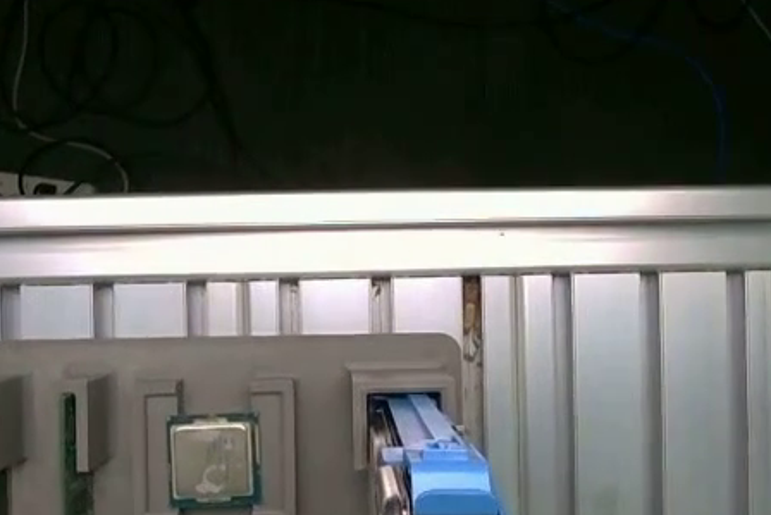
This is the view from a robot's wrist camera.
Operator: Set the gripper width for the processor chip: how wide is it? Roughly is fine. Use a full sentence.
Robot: To fit around the processor chip, the fingers should spread 0.04 metres.
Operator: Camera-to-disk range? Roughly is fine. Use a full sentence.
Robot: From the viewpoint of this photo, the disk is 0.16 metres away.
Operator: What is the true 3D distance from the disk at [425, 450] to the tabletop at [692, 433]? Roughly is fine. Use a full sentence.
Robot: From the disk to the tabletop it is 0.19 metres.
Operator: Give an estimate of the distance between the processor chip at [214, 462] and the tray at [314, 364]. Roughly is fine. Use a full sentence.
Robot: The processor chip and the tray are 0.06 metres apart.
